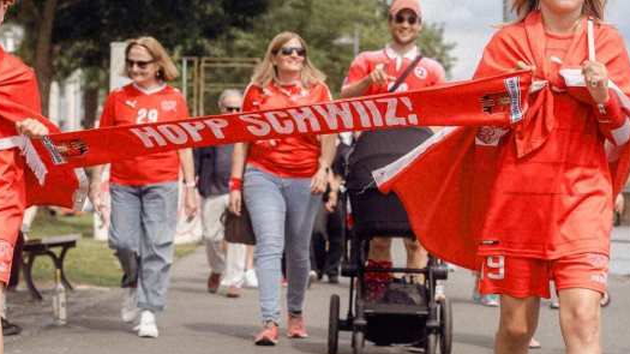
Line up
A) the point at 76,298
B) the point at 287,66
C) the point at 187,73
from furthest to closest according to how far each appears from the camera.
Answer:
the point at 187,73 > the point at 76,298 > the point at 287,66

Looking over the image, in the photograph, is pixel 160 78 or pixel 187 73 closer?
pixel 160 78

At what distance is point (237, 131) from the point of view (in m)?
6.34

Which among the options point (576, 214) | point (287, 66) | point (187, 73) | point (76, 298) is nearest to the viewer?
point (576, 214)

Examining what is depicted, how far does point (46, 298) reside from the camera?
13788 mm

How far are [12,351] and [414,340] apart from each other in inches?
98.4

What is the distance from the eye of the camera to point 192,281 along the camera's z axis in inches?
672

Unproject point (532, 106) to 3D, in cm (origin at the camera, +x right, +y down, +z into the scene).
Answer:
(78, -25, 566)

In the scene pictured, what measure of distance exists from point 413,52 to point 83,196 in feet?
11.6

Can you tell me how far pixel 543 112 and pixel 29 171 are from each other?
7.02 ft

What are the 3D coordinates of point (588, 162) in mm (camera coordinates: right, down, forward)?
(979, -51, 5629)

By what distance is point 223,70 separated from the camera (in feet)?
151

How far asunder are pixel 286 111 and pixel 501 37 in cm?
94

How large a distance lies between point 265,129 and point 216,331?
5.19m

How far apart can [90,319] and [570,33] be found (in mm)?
6968

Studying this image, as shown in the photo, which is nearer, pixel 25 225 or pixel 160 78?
pixel 160 78

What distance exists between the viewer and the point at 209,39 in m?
32.3

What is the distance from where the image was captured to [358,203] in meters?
9.29

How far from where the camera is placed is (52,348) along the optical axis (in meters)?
9.85

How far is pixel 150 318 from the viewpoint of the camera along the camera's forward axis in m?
10.8

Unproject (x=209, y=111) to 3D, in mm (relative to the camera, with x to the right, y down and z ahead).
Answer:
(-3189, -1993, 47200)

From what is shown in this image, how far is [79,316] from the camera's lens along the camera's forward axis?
481 inches

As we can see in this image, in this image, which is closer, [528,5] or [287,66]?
[528,5]
